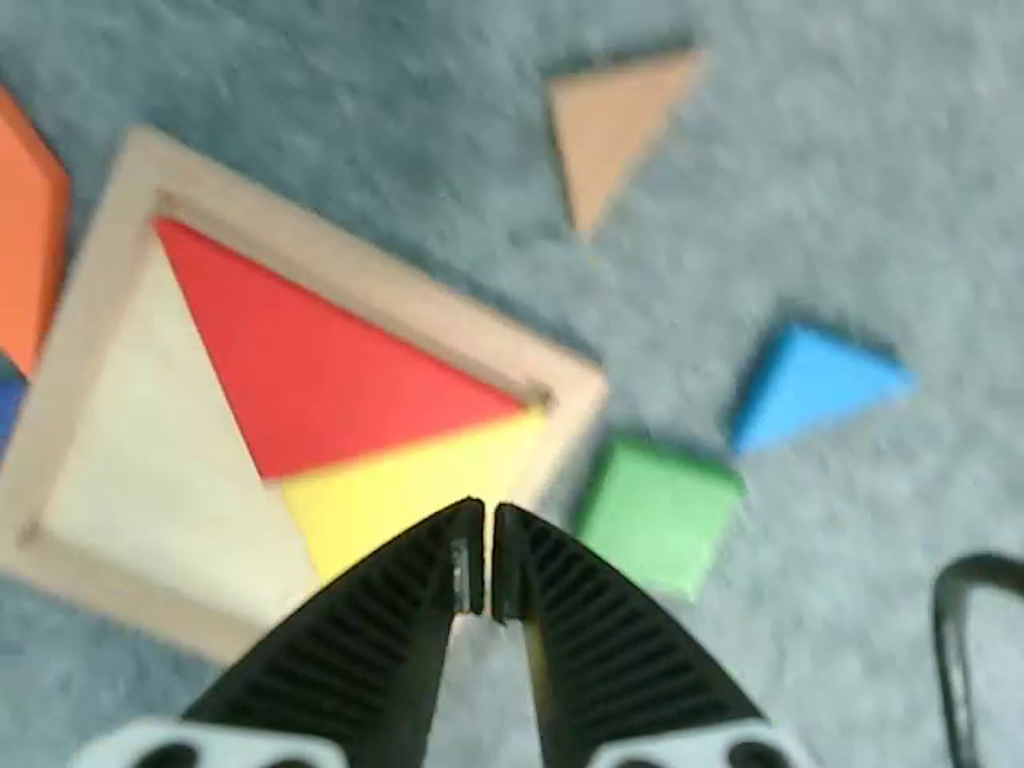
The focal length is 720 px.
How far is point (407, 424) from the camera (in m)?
0.176
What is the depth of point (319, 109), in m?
0.164
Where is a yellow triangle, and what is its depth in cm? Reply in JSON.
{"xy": [407, 490], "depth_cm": 18.1}
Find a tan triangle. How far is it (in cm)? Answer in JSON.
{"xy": [608, 122], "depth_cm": 15.7}
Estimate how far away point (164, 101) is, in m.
0.163
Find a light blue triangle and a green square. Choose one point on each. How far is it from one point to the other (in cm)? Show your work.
Light blue triangle: pixel (807, 386), depth ≈ 17.4 cm
Green square: pixel (661, 516), depth ≈ 18.4 cm
Offset across the image ≈ 4.7 cm
Depth offset = 18.4 − 17.4 = 1.0 cm
Distance = √(offset across the image² + depth offset²) = √(4.7² + 1.0²) = 4.8 cm
